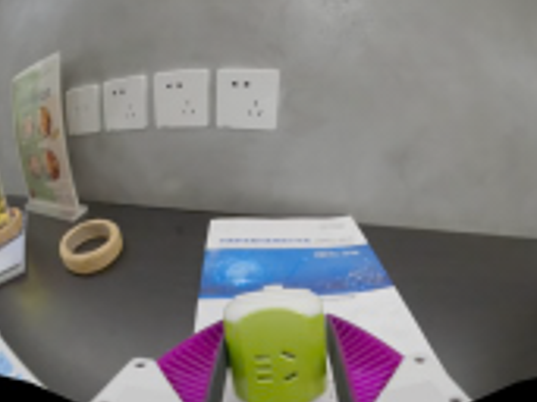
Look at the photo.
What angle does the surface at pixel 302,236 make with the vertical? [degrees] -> 89
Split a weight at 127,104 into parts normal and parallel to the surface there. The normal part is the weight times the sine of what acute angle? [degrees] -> 0
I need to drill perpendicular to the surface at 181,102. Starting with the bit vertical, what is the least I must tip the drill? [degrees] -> 89
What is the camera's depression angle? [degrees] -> 27
